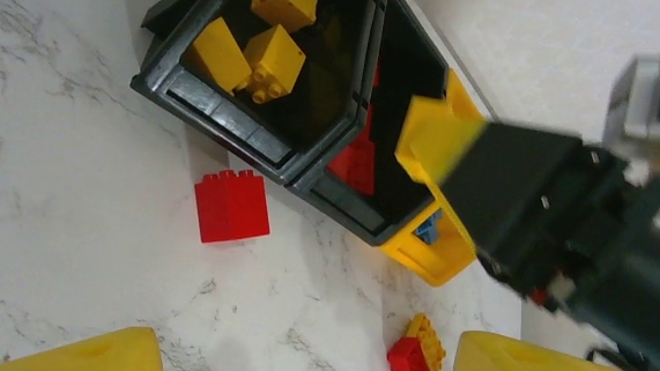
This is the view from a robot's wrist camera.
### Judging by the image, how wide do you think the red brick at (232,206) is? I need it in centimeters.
4.4 centimeters.

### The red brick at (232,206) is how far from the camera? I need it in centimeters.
27.2 centimeters.

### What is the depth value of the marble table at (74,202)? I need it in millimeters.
232 millimeters.

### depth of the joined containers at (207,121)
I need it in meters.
0.261 meters.

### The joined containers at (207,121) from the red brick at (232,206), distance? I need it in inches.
2.0 inches.

